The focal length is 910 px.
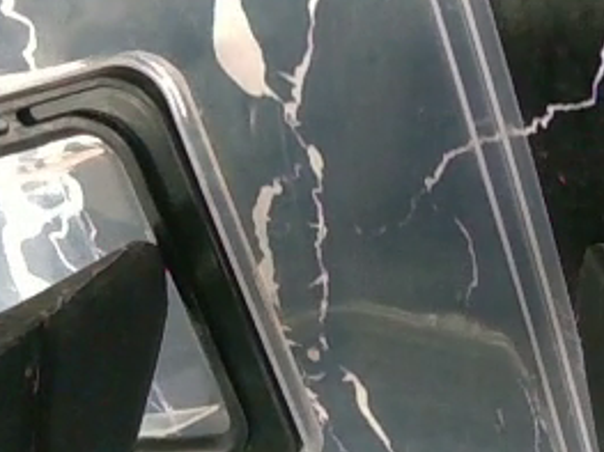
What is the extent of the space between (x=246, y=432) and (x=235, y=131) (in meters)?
0.07

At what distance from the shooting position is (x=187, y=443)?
0.647ft

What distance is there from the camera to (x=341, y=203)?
0.16 meters

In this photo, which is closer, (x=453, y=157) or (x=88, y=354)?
(x=88, y=354)

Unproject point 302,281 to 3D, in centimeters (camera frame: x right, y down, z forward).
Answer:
(0.0, 1.0, 17.2)

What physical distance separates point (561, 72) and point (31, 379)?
88 millimetres

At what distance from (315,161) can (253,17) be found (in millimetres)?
27

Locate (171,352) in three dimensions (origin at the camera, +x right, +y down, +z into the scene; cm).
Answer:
(-2.5, 2.5, 18.8)

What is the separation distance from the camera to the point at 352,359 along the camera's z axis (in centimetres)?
17.6

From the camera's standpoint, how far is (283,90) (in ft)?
0.51

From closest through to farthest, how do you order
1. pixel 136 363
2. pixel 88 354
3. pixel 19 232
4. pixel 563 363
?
pixel 88 354 → pixel 136 363 → pixel 563 363 → pixel 19 232

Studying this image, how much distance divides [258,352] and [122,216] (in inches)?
1.45

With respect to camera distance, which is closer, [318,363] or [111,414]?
[111,414]

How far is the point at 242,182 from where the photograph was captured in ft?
0.55

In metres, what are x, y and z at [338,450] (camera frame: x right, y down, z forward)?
(0.008, 0.046, 0.188)

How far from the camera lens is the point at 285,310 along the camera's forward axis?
17.7 cm

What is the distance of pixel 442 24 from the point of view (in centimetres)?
14.1

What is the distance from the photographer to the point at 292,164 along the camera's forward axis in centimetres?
16.2

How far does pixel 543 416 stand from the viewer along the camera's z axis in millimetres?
168

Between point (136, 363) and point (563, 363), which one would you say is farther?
point (563, 363)

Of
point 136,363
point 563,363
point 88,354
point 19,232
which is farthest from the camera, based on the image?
point 19,232

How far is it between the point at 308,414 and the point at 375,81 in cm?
7.3

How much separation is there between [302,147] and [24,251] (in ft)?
0.22
